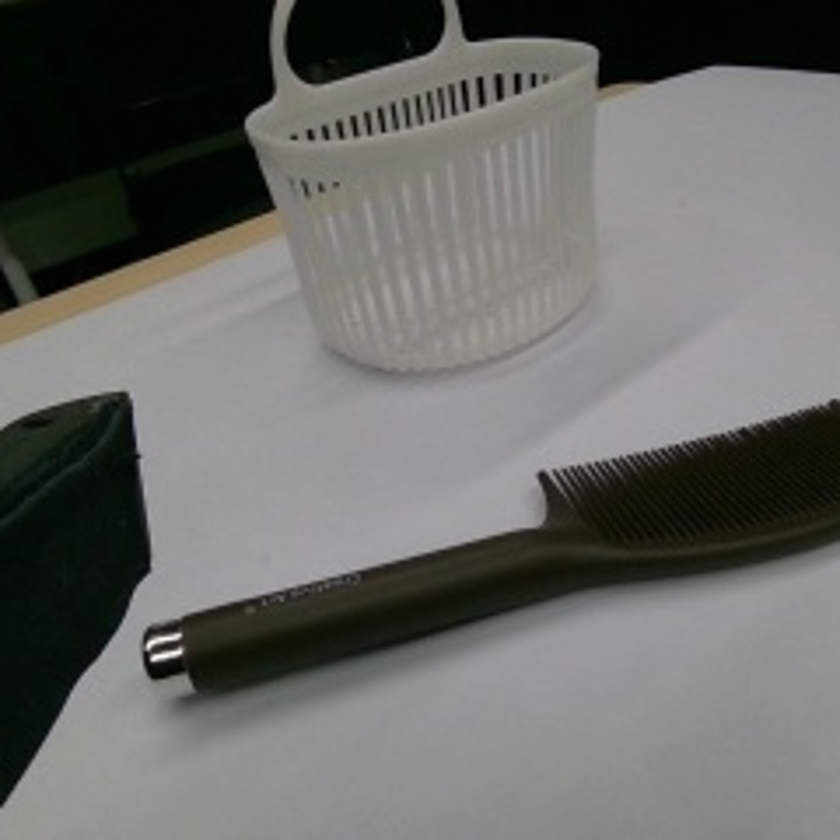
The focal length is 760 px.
farther from lens, the basket seen at (425, 155) or the handle seen at (285, 631) - The basket.
the handle seen at (285, 631) width estimate - 1.9 cm.
distance from camera to the comb seen at (740, 498) - 21.3 cm.
the handle seen at (285, 631) max extent - 10.9 cm.
